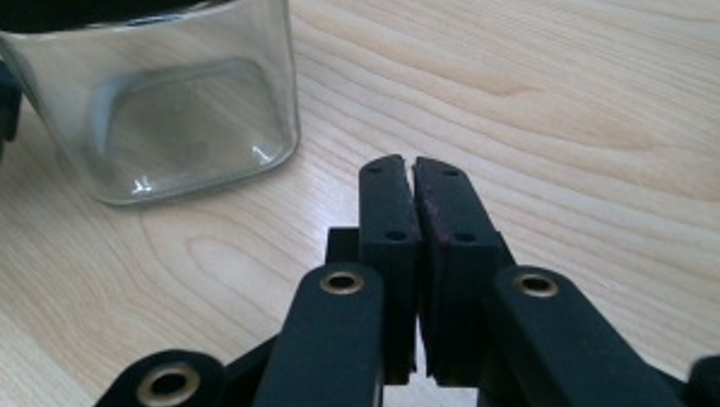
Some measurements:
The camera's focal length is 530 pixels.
what depth is pixel [362, 295] at
(a) 10 cm
(b) 7 cm
Answer: b
How far does the camera sit from pixel [8, 268]?
(a) 7 cm
(b) 15 cm
Answer: b
What's the distance to pixel [567, 61] from the camera position?
(a) 69 cm
(b) 21 cm
(c) 47 cm
(d) 32 cm
Answer: b
Judging by depth only, is pixel [499, 355] nearer to the viewer than pixel [530, 225]?
(a) No
(b) Yes
Answer: b
How far is pixel [208, 350] from me, looking through this camera?
(a) 14 cm
(b) 32 cm
(c) 9 cm
(d) 21 cm
Answer: a
distance camera pixel [205, 189]
(a) 9 cm
(b) 5 cm
(c) 17 cm
Answer: c
Let me check the distance from pixel [567, 61] to pixel [499, 355].
(a) 18 cm
(b) 28 cm
Answer: a
